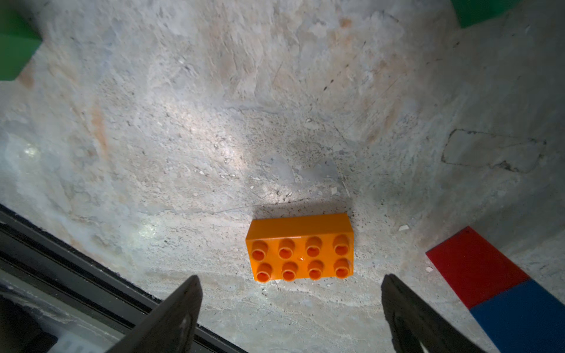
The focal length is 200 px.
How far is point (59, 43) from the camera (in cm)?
10.2
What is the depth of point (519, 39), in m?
0.093
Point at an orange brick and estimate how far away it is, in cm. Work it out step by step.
Pixel: (297, 246)
Endpoints: (248, 252), (353, 245)
Apparent size = sqrt((353 - 248)^2 + (252 - 245)^2) = 105 px
Actual size: about 6.2 cm
Distance from the camera = focal length * actual size / apparent size = 200 * 6.2 / 105 = 11.8 cm
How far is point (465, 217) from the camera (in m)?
0.129
